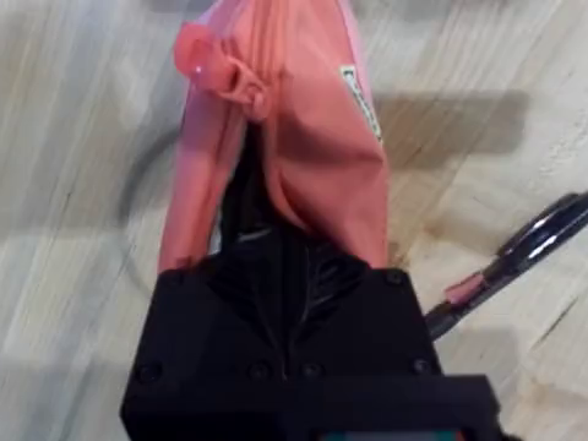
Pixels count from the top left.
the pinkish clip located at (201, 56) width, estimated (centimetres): 1.7
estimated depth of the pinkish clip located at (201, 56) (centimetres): 17.0
